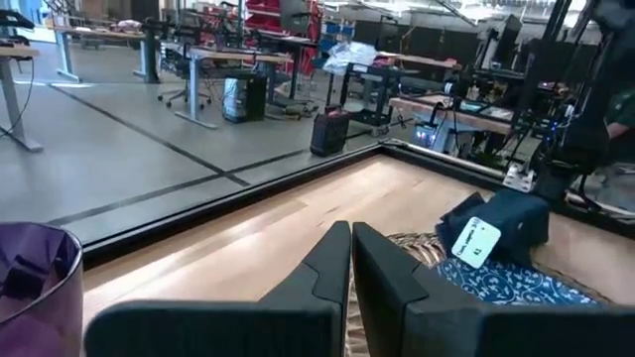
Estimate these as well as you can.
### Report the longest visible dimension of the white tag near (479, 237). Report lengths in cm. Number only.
5.3

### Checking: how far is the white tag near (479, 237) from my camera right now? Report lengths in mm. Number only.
376

